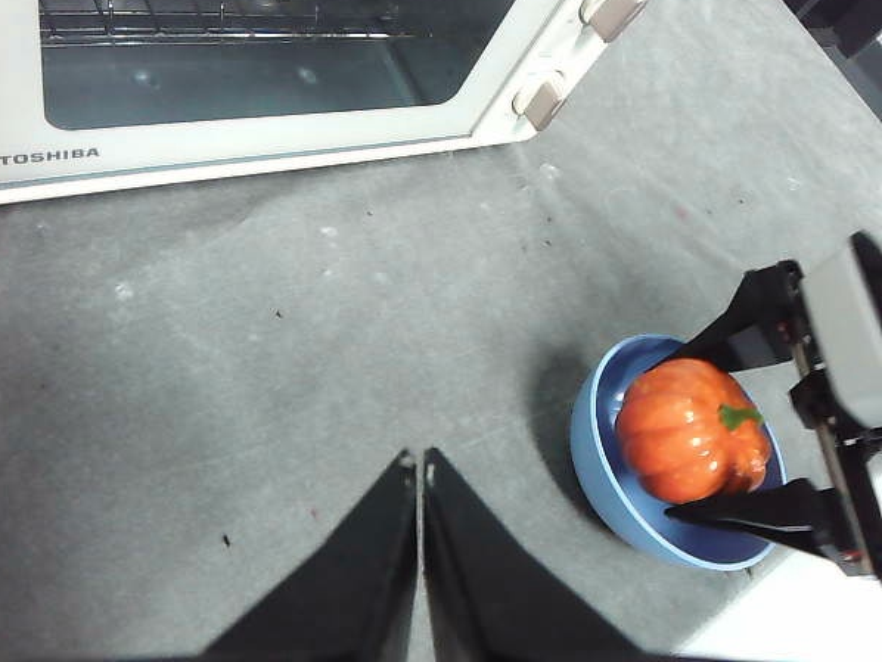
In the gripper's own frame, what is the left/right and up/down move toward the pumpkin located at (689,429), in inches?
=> right: 5, down: 4
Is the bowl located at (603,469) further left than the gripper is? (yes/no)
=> No
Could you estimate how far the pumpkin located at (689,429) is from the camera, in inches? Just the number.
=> 14
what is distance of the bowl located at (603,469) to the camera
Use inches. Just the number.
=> 14
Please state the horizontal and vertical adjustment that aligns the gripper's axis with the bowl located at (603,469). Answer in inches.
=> right: 4, down: 5
